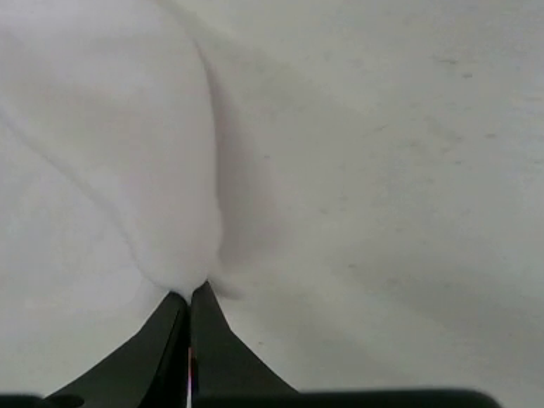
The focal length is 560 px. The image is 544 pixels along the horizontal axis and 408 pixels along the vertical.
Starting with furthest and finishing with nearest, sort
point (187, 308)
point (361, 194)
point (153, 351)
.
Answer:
point (361, 194) > point (187, 308) > point (153, 351)

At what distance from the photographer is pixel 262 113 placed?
25.7cm

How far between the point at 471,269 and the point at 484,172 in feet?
0.117

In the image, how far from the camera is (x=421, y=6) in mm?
225

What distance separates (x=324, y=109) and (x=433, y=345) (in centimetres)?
10.5

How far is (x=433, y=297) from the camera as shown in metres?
0.215

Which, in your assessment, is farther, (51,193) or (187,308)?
(51,193)

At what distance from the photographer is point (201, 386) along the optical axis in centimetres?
8.1

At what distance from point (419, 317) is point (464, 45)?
10.3 centimetres

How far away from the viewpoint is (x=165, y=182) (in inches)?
10.25

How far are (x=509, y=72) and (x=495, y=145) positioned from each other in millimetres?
26

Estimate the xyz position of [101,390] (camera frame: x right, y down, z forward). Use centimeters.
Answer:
(-2.5, 2.7, 7.7)

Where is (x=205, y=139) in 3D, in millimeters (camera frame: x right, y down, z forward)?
(-32, -31, 265)

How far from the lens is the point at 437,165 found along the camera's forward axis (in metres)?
0.218

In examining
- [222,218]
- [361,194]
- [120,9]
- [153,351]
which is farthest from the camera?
[120,9]

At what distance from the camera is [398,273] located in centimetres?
22.2

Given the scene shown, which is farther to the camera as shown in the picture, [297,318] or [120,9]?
[120,9]

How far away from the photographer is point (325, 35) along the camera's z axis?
24.4 centimetres

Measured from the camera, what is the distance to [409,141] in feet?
0.733

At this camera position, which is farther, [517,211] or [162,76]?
[162,76]

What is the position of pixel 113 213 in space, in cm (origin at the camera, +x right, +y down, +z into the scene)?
(-8.3, 0.5, 28.1)

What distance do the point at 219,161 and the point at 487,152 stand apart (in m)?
0.117

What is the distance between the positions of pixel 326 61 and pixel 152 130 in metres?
0.092
